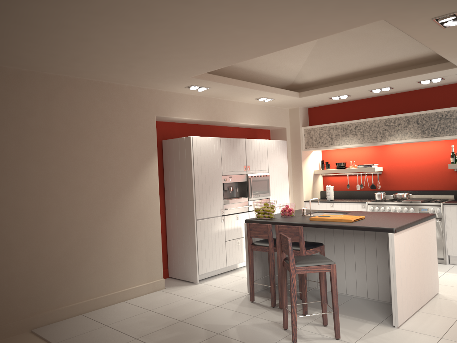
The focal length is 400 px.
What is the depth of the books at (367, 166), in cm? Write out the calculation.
Edge pixels: (357, 166), (377, 166)
Real size ≈ 41.6 cm
Size in the image = 377 − 357 = 20 px
Distance from the camera = focal length × real size ÷ size in the image = 400 × 41.6 ÷ 20 = 832.0 cm
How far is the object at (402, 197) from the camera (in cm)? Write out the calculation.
Edge pixels: (392, 195), (410, 194)
Real size ≈ 34.7 cm
Size in the image = √((410 − 392)² + (195 − 194)²) = 18 px
Distance from the camera = focal length × real size ÷ size in the image = 400 × 34.7 ÷ 18 = 771.1 cm
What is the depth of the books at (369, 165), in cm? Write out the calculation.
Edge pixels: (357, 165), (378, 165)
Real size ≈ 41.3 cm
Size in the image = 378 − 357 = 21 px
Distance from the camera = focal length × real size ÷ size in the image = 400 × 41.3 ÷ 21 = 786.7 cm
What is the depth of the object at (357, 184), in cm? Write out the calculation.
Edge pixels: (357, 173), (357, 189)
Real size ≈ 34.8 cm
Size in the image = 189 − 173 = 16 px
Distance from the camera = focal length × real size ÷ size in the image = 400 × 34.8 ÷ 16 = 870.0 cm
